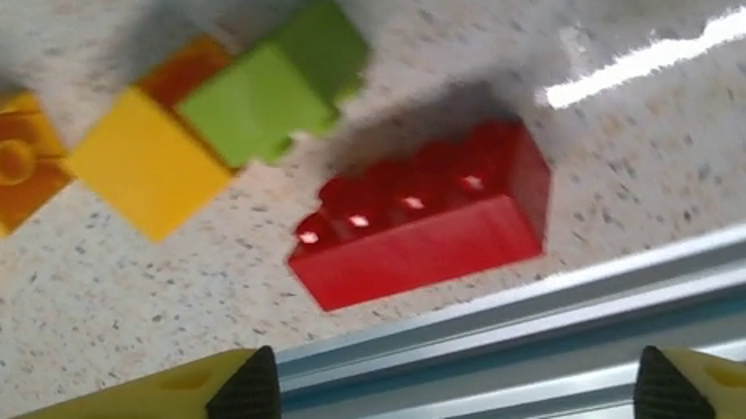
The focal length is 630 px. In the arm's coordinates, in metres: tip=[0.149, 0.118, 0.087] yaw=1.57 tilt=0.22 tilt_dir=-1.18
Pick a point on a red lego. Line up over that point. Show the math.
Red lego: pixel (421, 213)
Going straight down, the gripper lands at: (502, 185)
Error right in the picture ≈ -0.018 m
Error up in the picture ≈ -0.008 m
Picture right, in the arm's axes = (cos(yaw), sin(yaw)) = (cos(1.57), sin(1.57)) = (0.001, 1.000)
Picture up, in the arm's axes = (-sin(yaw), cos(yaw)) = (-1.000, 0.001)
Move = error right × picture right + error up × picture up = -0.018 × (0.001, 1.000) + (-0.008) × (-1.000, 0.001) = (0.008, -0.018) m
New position = tip + move = (0.149, 0.118) + (0.008, -0.018) = (0.157, 0.100) m
Distance to move = √(0.008² + (-0.018)²) = 0.01970 m
Lined up to begin with (within 0.02 m)? 0.01970 < 0.02, so yes
